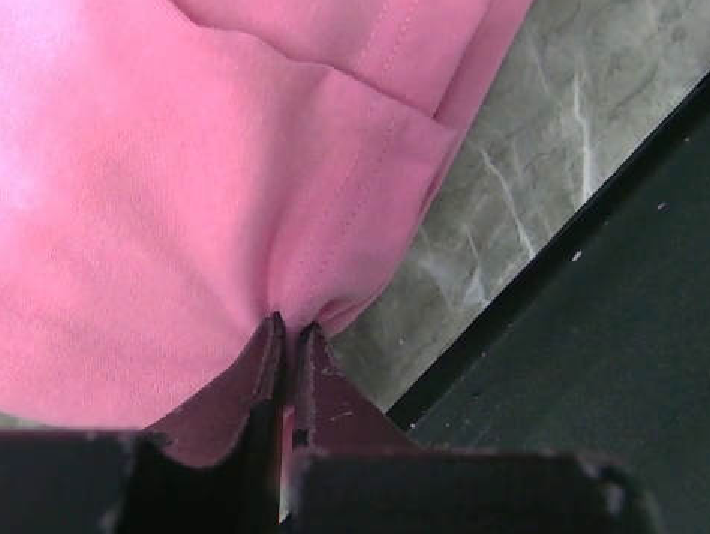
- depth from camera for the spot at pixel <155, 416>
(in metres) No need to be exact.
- Approximately 0.15m.
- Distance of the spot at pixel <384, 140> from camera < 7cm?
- nope
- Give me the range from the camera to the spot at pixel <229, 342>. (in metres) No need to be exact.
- It's roughly 0.15m from the lens.
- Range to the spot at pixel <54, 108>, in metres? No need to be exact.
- About 0.13m from the camera.
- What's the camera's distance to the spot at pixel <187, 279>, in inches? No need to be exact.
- The camera is 6in from the spot at pixel <187, 279>.
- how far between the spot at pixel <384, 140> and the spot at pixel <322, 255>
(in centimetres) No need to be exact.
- Somewhere around 3cm.
